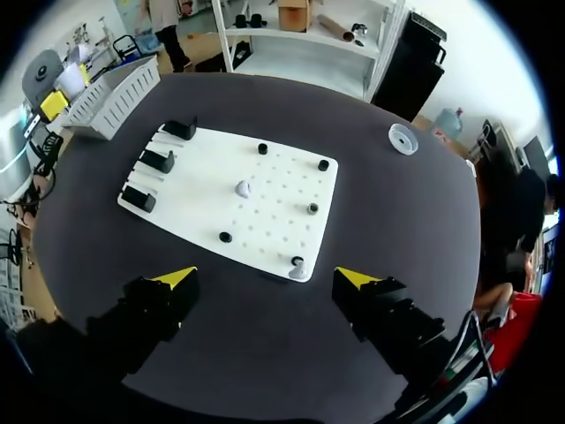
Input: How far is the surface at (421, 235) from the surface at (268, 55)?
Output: 1.876 metres.
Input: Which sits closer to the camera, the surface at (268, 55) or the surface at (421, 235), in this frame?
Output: The surface at (421, 235).
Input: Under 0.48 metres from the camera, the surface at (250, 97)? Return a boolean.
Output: True
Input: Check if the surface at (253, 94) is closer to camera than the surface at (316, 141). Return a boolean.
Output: False
